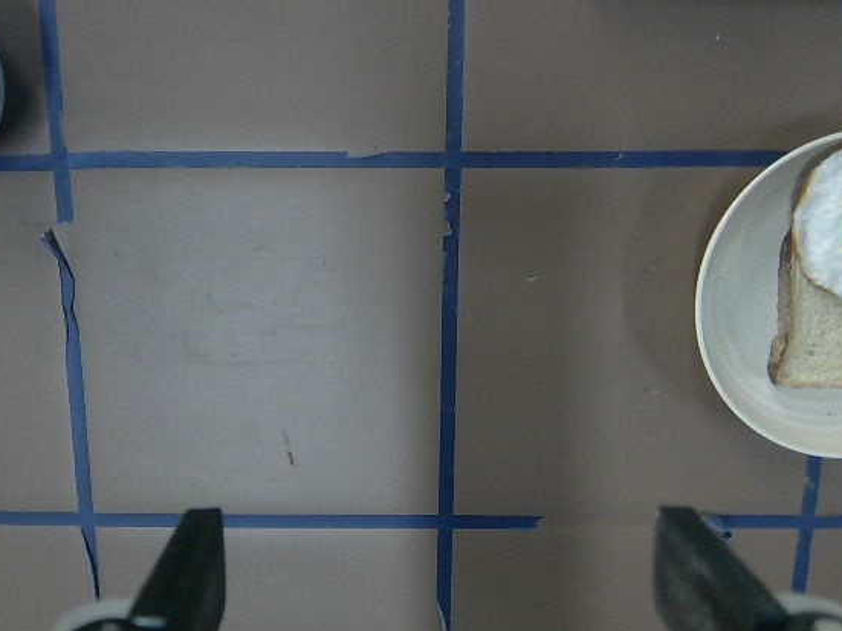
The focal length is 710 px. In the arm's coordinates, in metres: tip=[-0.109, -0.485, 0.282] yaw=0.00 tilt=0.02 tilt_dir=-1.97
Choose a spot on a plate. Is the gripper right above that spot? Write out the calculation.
Plate: at (810, 420)
Spot straight below the gripper: (404, 304)
Offset right in the image: about 0.255 m
Offset up in the image: about -0.080 m
Image right, in the arm's axes = (cos(yaw), sin(yaw)) = (cos(0.00), sin(0.00)) = (1.000, 0.000)
Image up, in the arm's axes = (-sin(yaw), cos(yaw)) = (0.000, 1.000)
Move = offset right * image right + offset up * image up = 0.255 * (1.000, 0.000) + (-0.080) * (0.000, 1.000) = (0.255, -0.080) m
New position = tip + move = (-0.109, -0.485) + (0.255, -0.080) = (0.146, -0.565) m
Length of the move = sqrt(0.255^2 + (-0.080)^2) = 0.267 m
Lined up (within 0.02 m)? 0.267 >= 0.02, so no
